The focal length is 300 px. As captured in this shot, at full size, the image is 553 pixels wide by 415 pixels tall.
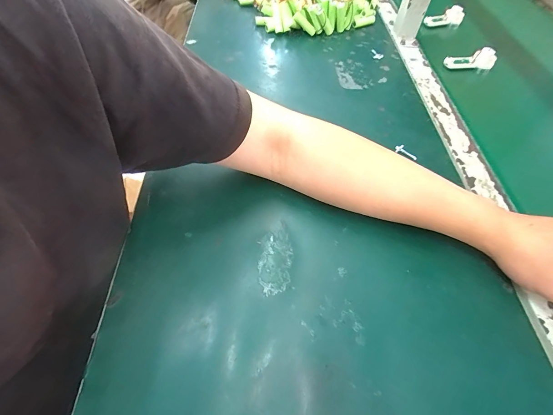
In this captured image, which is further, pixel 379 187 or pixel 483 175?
pixel 483 175

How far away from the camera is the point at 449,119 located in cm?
46.5

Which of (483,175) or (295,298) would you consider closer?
(295,298)

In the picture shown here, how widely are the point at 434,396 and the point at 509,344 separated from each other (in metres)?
0.097

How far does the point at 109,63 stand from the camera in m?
0.196

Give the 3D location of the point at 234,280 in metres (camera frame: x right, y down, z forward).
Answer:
(-0.041, 0.072, 0.295)

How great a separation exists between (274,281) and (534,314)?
250mm

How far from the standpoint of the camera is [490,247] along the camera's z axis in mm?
296

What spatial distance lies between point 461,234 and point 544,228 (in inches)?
2.63

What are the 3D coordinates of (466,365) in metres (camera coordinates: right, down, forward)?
(0.163, 0.136, 0.260)

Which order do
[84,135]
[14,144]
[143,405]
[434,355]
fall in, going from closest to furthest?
[14,144] → [84,135] → [143,405] → [434,355]

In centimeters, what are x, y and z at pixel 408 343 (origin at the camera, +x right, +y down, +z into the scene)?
(11.8, 12.1, 26.9)

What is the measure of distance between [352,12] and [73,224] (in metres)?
0.602

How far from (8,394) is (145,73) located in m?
0.279

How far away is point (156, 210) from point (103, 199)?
0.095m

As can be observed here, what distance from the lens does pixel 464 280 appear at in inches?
12.07

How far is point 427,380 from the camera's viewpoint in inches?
9.84

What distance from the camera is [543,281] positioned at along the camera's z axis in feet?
0.893

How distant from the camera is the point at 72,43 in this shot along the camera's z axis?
175 mm

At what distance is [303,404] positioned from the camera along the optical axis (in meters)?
0.243

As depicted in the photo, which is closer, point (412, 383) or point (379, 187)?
point (412, 383)

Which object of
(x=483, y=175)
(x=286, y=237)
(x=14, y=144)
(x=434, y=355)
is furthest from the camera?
(x=483, y=175)

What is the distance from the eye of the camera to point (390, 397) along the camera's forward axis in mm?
246
